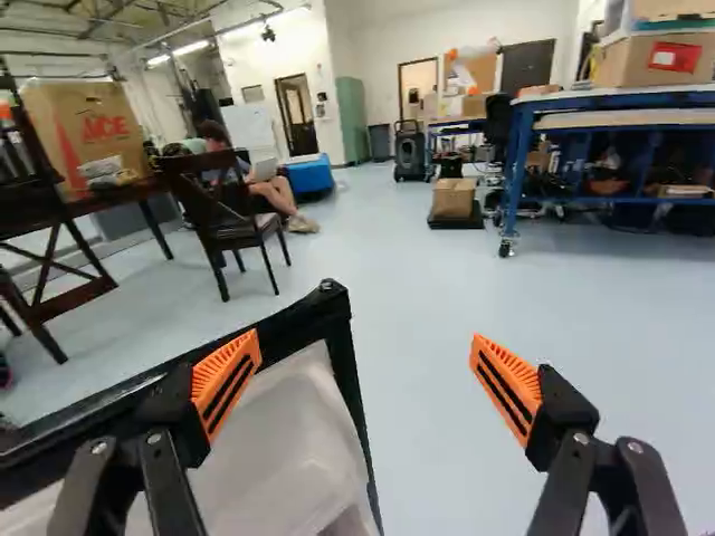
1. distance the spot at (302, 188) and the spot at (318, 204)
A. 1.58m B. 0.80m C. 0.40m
C. 0.40m
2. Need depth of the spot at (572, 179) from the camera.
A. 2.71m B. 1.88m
B. 1.88m
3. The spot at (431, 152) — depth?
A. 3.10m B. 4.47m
B. 4.47m
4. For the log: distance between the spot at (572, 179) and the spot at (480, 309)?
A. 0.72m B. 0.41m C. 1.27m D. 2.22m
C. 1.27m
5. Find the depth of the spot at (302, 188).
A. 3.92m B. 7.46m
A. 3.92m
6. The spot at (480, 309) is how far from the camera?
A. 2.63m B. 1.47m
B. 1.47m
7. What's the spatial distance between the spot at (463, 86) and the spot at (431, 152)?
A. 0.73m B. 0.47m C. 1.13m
C. 1.13m
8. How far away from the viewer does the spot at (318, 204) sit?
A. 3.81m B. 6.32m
A. 3.81m
